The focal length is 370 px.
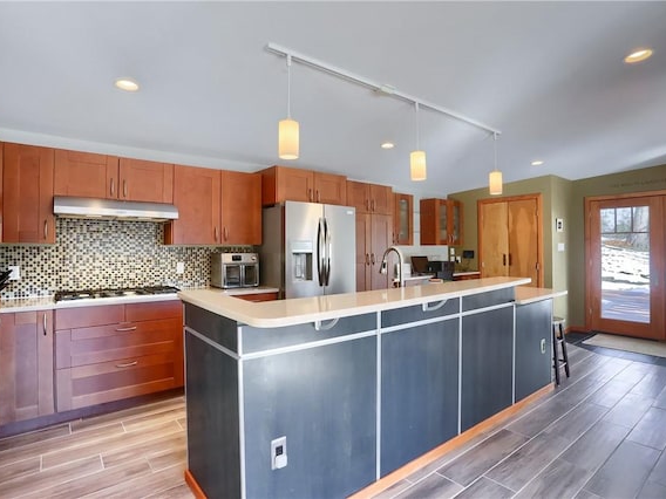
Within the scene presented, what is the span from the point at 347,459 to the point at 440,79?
263 centimetres

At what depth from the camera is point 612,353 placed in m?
4.50

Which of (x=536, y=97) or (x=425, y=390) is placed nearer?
(x=425, y=390)

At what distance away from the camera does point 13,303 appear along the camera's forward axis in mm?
2861

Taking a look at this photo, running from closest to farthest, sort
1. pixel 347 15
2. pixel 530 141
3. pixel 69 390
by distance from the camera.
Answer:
1. pixel 347 15
2. pixel 69 390
3. pixel 530 141

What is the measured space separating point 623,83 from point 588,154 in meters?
1.88

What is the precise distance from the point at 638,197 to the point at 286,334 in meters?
5.88

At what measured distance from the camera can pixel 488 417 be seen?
104 inches

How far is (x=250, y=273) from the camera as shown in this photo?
3.94 metres

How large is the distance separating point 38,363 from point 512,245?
5.87 metres

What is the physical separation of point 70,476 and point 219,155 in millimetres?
2942

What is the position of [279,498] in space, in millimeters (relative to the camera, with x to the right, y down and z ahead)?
(-235, 1102, 1642)

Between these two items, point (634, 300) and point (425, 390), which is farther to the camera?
point (634, 300)

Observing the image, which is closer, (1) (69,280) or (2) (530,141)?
(1) (69,280)

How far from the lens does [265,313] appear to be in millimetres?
1572

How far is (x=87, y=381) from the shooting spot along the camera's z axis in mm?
2914

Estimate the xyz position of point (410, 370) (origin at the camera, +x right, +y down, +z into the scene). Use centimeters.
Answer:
(45, 70, 212)

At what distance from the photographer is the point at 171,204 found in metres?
3.51

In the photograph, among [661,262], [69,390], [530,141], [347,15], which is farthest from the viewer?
[661,262]

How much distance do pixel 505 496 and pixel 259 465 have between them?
1.32 metres

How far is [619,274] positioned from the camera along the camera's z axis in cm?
536

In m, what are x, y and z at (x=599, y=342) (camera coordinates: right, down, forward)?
(3.67, 1.28, 4.98)

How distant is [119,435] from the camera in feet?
8.70
